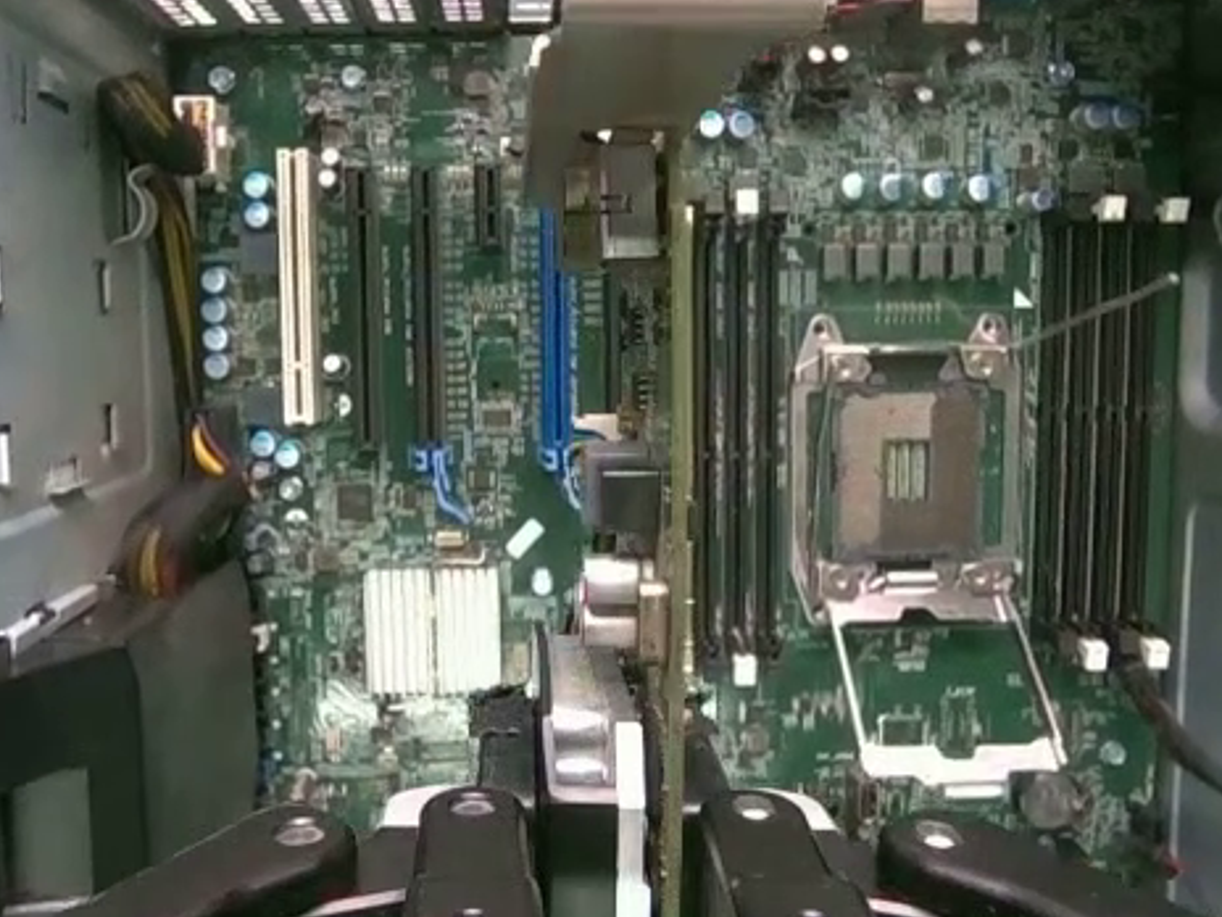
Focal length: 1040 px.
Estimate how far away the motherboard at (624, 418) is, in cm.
34.5
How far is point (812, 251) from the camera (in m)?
0.338
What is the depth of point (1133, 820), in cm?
35.5
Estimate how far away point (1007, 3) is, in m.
0.330
